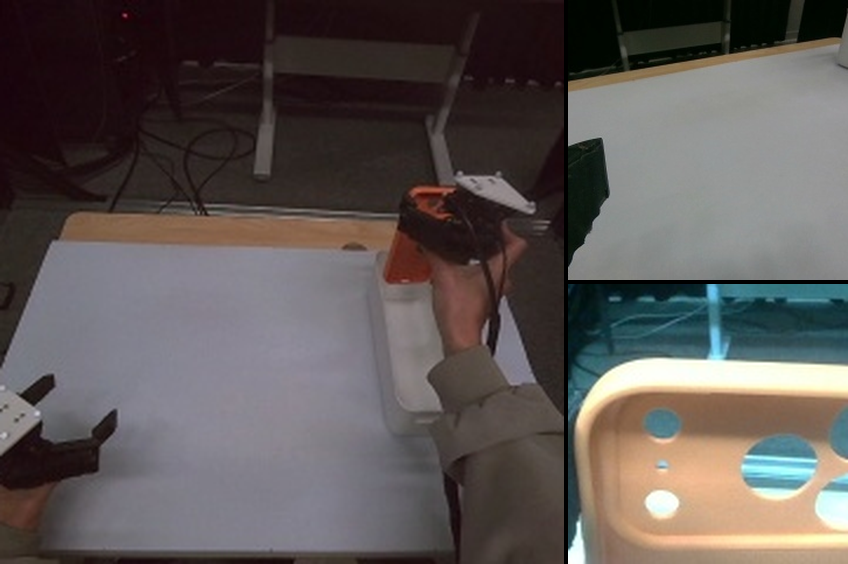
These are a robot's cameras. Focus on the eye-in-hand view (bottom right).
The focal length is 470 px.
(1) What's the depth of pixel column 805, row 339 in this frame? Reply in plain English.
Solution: I'd estimate 189.1 cm.
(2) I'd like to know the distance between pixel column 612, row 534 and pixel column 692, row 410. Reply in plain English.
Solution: Close to 3.0 cm.
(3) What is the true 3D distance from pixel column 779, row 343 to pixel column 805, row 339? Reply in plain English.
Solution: Best guess: 11.0 cm.
